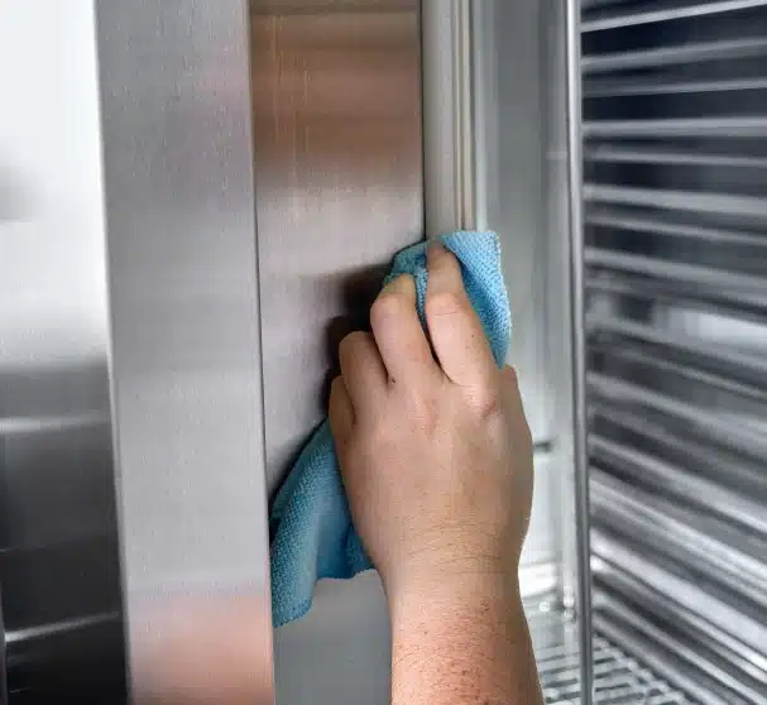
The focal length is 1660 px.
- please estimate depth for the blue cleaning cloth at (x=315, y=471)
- Approximately 78.0 centimeters.
